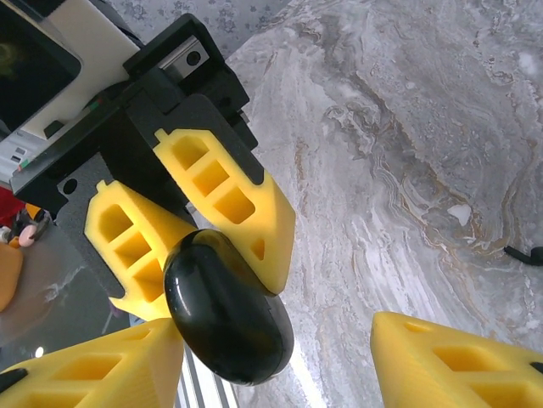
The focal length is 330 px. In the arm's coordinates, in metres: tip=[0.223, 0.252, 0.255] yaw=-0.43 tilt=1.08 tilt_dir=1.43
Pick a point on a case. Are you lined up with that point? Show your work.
Case: pixel (225, 310)
Where the gripper would land if lowered straight down: (276, 330)
Error right in the picture ≈ -0.007 m
Error up in the picture ≈ 0.002 m
Picture right, in the arm's axes = (cos(yaw), sin(yaw)) = (cos(-0.43), sin(-0.43)) = (0.909, -0.417)
Picture up, in the arm's axes = (-sin(yaw), cos(yaw)) = (0.417, 0.909)
Move = error right × picture right + error up × picture up = -0.007 × (0.909, -0.417) + 0.002 × (0.417, 0.909) = (-0.006, 0.005) m
New position = tip + move = (0.223, 0.252) + (-0.006, 0.005) = (0.217, 0.257) m
Length of the move = √((-0.006)² + 0.005²) = 0.008 m
Lined up (within 0.02 m)? 0.008 < 0.02, so yes
